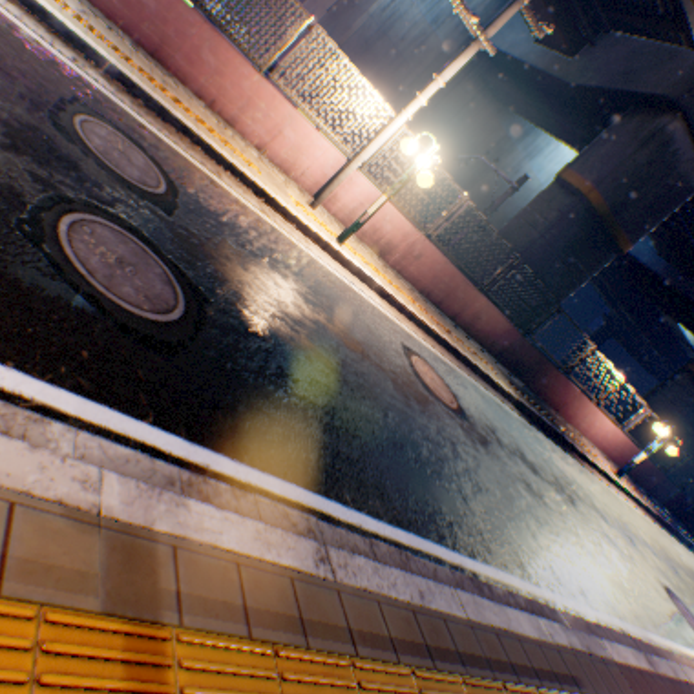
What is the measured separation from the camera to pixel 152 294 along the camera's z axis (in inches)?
166

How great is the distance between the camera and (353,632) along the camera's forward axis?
120 inches

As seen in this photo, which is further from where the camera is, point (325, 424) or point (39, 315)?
point (325, 424)

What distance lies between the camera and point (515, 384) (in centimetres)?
1585

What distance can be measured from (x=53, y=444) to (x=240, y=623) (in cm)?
109

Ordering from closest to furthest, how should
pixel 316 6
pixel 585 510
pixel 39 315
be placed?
1. pixel 39 315
2. pixel 585 510
3. pixel 316 6

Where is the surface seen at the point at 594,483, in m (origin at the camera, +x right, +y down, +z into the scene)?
(6.52, 3.48, 15.76)

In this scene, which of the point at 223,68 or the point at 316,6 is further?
the point at 316,6

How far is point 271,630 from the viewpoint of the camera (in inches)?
103

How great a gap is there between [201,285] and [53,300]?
1747mm

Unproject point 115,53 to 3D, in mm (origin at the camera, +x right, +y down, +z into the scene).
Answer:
(-3013, -3840, 7286)

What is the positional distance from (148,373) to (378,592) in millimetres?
1827

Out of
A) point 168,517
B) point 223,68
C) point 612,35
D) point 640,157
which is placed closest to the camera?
point 168,517

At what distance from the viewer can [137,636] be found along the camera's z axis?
6.91 feet

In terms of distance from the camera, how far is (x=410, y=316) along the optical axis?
11.2 meters

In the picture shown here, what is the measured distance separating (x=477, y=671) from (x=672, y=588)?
1203 centimetres

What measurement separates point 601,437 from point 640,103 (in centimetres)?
1119

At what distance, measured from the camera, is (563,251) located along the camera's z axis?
1653 centimetres

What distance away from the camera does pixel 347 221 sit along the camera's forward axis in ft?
38.4

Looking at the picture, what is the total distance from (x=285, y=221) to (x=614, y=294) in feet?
164

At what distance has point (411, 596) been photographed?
3.73m

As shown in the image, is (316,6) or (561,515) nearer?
(561,515)

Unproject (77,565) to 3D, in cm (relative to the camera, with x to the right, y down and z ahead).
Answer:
(-91, 72, 210)
